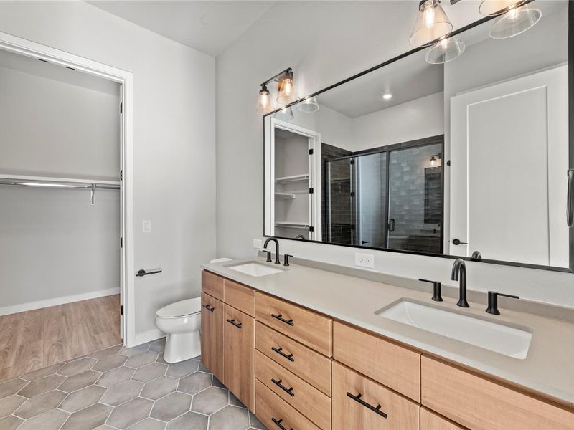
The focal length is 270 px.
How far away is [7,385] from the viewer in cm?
186

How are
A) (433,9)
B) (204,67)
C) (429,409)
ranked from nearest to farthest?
(429,409)
(433,9)
(204,67)

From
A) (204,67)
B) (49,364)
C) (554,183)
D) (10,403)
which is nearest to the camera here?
(554,183)

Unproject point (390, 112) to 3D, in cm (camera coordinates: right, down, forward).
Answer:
(56, -56, 147)

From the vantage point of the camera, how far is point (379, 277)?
59.1 inches

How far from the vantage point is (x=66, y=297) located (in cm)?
349

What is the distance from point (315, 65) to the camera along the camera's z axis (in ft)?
6.26

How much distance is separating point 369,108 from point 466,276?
102 cm

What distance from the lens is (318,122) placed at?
74.1 inches

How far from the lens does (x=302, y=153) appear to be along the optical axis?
6.65 ft

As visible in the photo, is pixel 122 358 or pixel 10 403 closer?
pixel 10 403

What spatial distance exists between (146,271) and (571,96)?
2975mm

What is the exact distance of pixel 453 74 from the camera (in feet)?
4.08

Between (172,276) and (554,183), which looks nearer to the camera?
(554,183)

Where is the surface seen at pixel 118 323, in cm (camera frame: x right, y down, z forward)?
(-186, 119, 292)

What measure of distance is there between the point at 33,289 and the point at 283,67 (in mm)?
3885

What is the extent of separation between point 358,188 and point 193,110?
84.3 inches

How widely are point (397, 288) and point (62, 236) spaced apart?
13.3 ft

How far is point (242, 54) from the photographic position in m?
2.62

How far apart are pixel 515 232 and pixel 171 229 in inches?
105

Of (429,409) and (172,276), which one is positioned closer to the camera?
(429,409)

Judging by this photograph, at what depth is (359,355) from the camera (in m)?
0.98

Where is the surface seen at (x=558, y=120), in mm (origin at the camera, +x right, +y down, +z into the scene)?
(987, -344, 985)
